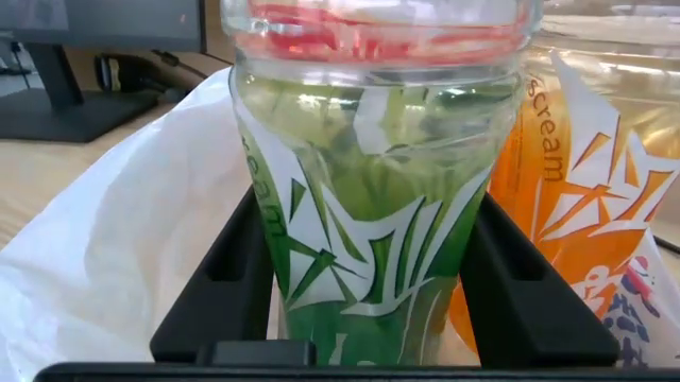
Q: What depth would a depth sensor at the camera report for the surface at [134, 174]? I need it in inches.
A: 5.9 inches
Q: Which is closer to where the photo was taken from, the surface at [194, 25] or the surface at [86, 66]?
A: The surface at [194, 25]
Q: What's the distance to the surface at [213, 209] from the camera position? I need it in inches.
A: 8.2 inches
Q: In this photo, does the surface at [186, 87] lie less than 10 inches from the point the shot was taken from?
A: No
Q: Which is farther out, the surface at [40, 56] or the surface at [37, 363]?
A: The surface at [40, 56]
